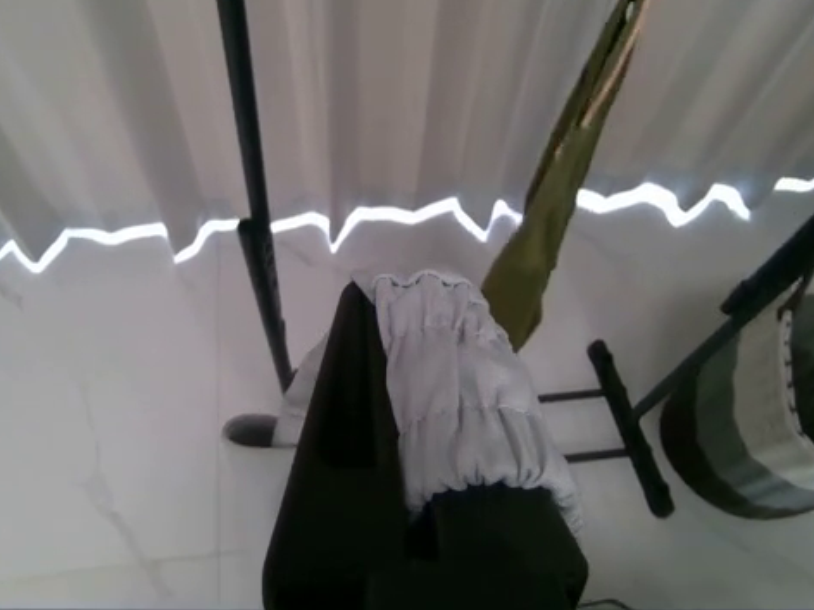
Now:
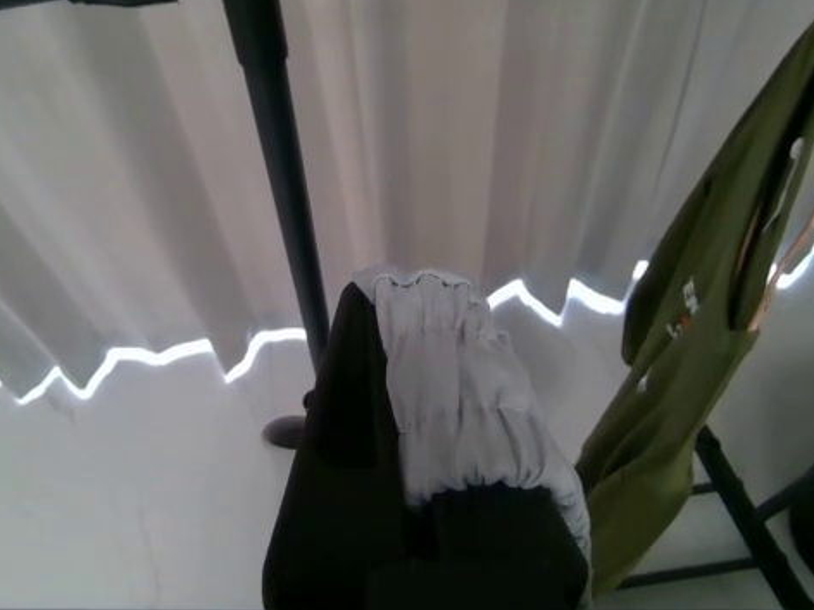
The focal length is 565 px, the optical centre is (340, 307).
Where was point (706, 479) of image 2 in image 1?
[597, 386]
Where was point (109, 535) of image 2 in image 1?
[55, 403]
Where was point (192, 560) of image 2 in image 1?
[133, 429]
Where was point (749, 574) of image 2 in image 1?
[620, 462]
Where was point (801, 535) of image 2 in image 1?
[665, 428]
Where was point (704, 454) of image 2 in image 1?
[599, 366]
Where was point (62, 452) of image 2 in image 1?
[12, 329]
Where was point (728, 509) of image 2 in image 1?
[612, 411]
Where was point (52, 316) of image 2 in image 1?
[7, 195]
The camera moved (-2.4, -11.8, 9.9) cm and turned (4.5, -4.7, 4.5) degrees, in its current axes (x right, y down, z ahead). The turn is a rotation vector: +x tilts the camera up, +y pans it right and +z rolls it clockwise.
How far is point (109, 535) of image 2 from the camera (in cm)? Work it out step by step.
In image 1: (55, 403)
Lens distortion: small
With the camera's turn undone = (55, 403) rotated by (-4.5, 4.7, -4.5) degrees = (116, 465)
Shift in y = 465 - 535 = -70 px
Pixels from centre = 465 - 307 = 158 px
Depth = (focal length * move down - pixels from centre * move ahead) / shift = (565 * (-11.8) - 158 * 9.9) / (-70) = (-6667 - 1564.2) / (-70) = -8231.2 / (-70) = 117.6 cm
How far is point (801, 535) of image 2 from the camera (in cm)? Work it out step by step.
In image 1: (665, 428)
Lens distortion: small
With the camera's turn undone = (665, 428) rotated by (-4.5, 4.7, -4.5) degrees = (748, 453)
Shift in y = 453 - 535 = -82 px
Pixels from centre = 453 - 307 = 146 px
Depth = (focal length * move down - pixels from centre * move ahead) / shift = (565 * (-11.8) - 146 * 9.9) / (-82) = (-6667 - 1445.4) / (-82) = -8112.4 / (-82) = 98.9 cm
